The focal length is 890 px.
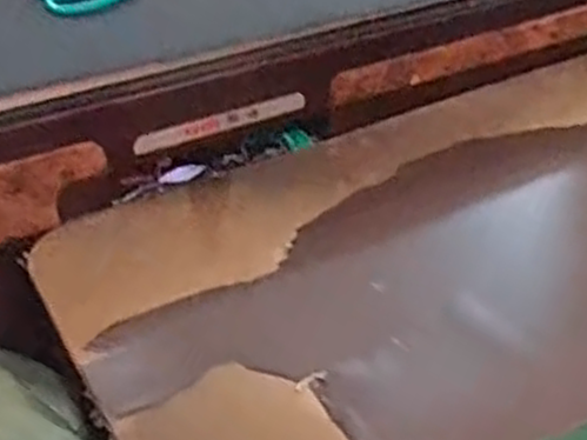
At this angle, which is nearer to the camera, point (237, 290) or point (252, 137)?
point (237, 290)

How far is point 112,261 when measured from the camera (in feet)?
2.147

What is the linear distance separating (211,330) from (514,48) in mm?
425

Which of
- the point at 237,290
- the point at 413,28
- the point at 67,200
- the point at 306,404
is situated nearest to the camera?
the point at 306,404

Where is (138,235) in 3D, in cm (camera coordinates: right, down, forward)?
(-11.7, 1.3, 67.8)

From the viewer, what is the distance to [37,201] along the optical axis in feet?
2.198

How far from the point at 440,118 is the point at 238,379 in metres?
0.345

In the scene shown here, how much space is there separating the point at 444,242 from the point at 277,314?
0.476 feet

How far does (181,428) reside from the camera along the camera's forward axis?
0.530 metres

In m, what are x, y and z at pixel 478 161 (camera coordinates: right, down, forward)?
(0.154, -0.047, 0.743)

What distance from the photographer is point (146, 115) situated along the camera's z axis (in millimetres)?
680

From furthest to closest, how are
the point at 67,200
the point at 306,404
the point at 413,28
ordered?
the point at 413,28 → the point at 67,200 → the point at 306,404

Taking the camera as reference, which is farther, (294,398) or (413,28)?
(413,28)

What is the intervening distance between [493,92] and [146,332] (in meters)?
0.415

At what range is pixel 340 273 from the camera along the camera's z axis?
63.4cm

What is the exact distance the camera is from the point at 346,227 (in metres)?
0.673

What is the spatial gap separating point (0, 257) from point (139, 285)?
127mm

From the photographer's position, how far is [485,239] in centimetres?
67.2

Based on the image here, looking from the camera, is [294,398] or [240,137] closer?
[294,398]

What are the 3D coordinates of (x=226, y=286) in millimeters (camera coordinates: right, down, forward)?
(-46, 47, 621)

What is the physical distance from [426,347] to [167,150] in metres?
0.263

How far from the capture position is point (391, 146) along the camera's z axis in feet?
2.515

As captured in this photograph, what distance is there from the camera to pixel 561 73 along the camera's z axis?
85.8cm
